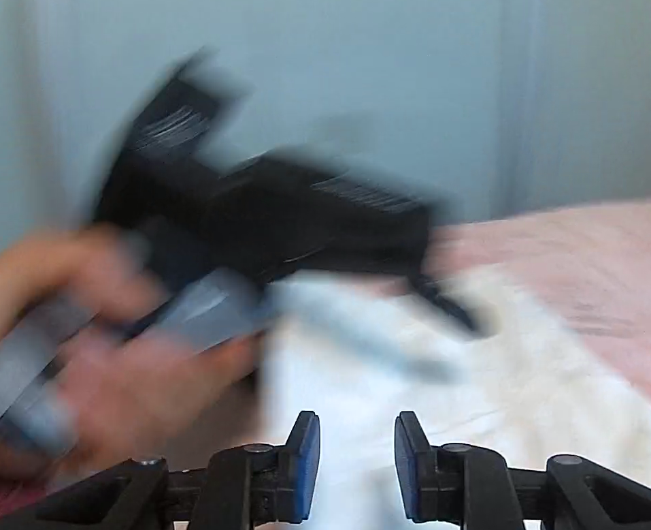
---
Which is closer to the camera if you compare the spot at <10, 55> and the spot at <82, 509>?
the spot at <82, 509>

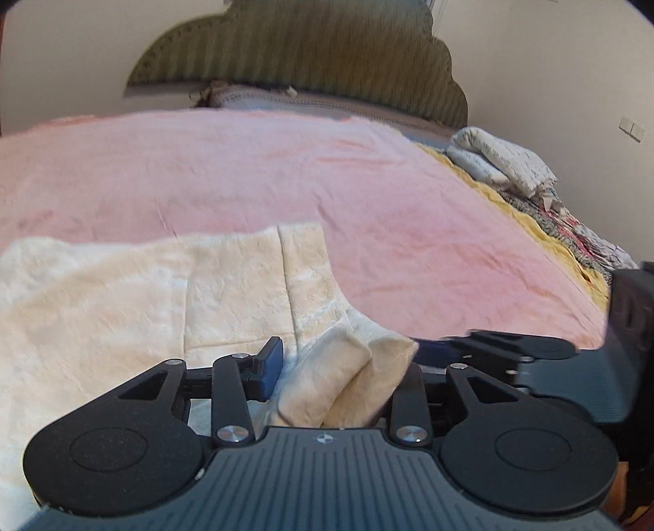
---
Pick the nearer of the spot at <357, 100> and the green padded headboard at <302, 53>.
the green padded headboard at <302, 53>

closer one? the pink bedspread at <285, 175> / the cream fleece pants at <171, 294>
the cream fleece pants

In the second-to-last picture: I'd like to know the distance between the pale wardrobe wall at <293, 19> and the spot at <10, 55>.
41.4 centimeters

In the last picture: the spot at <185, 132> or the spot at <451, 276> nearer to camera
the spot at <451, 276>

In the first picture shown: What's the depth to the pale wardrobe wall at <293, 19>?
69.0 centimeters

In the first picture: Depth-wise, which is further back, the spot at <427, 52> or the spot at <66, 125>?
the spot at <427, 52>

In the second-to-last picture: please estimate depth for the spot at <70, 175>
66.8 centimeters

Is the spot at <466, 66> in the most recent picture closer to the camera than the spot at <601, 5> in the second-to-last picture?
nope

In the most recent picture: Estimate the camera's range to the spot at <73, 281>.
15.6 centimeters

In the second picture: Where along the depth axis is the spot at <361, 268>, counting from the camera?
27.0 centimeters

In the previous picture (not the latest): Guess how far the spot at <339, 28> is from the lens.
71.8 centimeters

